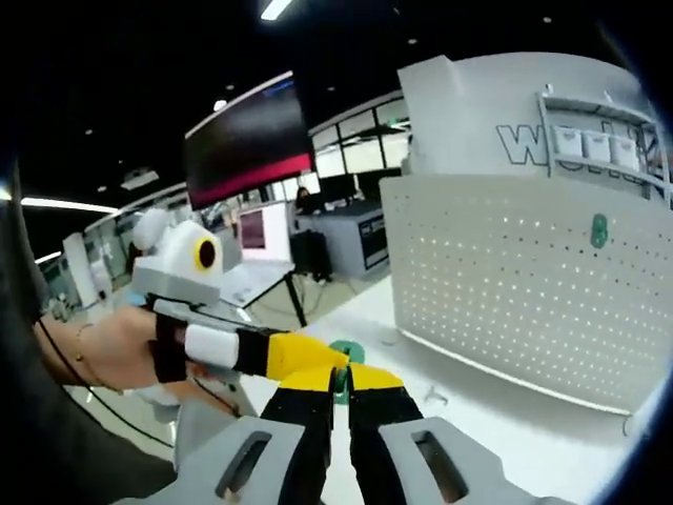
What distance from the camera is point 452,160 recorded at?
218.5 centimetres

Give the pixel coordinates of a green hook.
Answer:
[347,352]

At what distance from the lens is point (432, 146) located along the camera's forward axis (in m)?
2.279

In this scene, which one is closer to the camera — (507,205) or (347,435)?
(507,205)

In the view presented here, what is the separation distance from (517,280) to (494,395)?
0.224 m

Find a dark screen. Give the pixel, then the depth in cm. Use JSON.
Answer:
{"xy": [247, 142], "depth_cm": 59.7}

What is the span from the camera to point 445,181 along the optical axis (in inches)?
12.02

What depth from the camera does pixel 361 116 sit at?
365.2cm

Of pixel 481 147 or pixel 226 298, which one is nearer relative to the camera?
pixel 226 298

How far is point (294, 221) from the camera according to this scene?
10.510 feet

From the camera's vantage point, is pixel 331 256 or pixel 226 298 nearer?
pixel 226 298

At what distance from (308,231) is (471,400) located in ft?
8.492

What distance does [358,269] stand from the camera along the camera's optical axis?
261.3cm

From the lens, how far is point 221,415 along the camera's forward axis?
10.40 inches

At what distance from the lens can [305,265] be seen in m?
2.859

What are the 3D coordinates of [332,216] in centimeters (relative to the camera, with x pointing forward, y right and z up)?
(258.5, -9.2, 52.7)

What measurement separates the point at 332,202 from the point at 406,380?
2.796 m

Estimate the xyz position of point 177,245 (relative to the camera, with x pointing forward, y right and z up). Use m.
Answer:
(0.130, -0.119, 0.011)

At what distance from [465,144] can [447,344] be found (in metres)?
2.506
